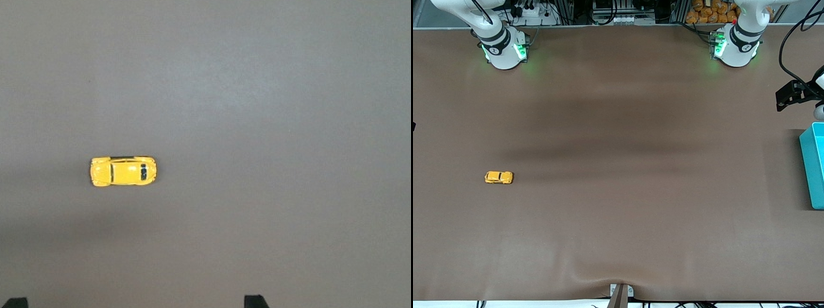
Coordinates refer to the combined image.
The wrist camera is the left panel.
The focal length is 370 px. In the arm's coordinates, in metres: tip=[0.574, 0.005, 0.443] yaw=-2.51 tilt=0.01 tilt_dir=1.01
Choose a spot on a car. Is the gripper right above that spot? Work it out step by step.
Car: at (123, 171)
Going straight down, the gripper lands at: (155, 174)
Error right in the image ≈ -0.049 m
Error up in the image ≈ 0.007 m
Image right, in the arm's axes = (cos(yaw), sin(yaw)) = (cos(-2.51), sin(-2.51)) = (-0.807, -0.590)
Image up, in the arm's axes = (-sin(yaw), cos(yaw)) = (0.590, -0.807)
Move = error right × image right + error up × image up = -0.049 × (-0.807, -0.590) + 0.007 × (0.590, -0.807) = (0.044, 0.023) m
Target = tip + move = (0.574, 0.005) + (0.044, 0.023) = (0.618, 0.028) m
Distance to move = √(0.044² + 0.023²) = 0.050 m
Lined up (within 0.02 m)? 0.050 ≥ 0.02, so no
